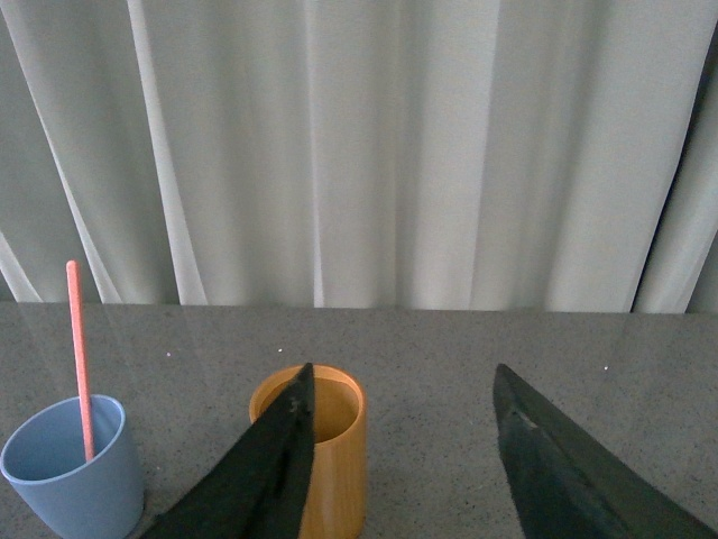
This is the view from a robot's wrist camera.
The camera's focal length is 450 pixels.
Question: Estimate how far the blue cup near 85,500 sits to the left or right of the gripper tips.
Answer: 7.9 in to the left

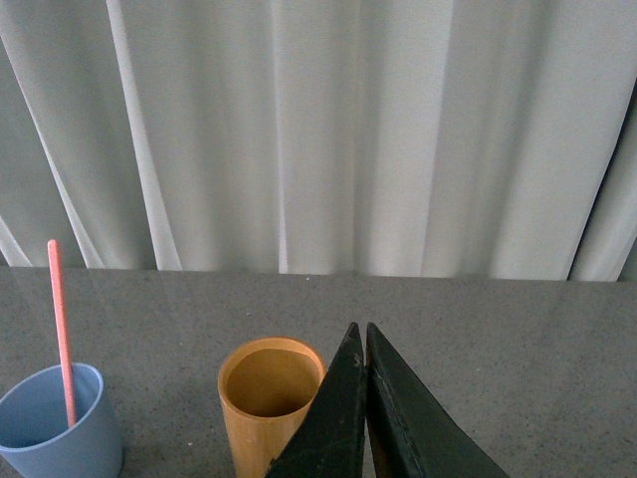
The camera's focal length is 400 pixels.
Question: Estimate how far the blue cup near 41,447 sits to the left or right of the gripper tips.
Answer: 8.0 in to the left

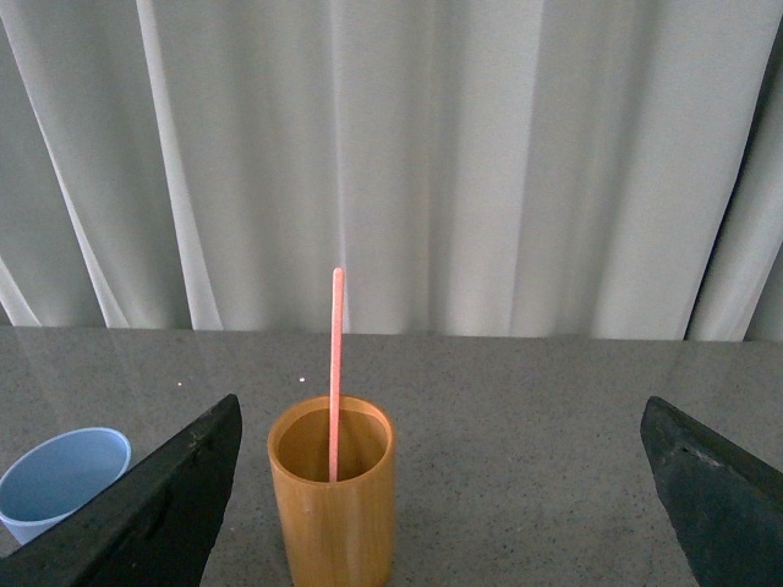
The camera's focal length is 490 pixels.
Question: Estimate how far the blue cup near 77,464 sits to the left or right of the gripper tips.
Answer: 9.4 in to the left

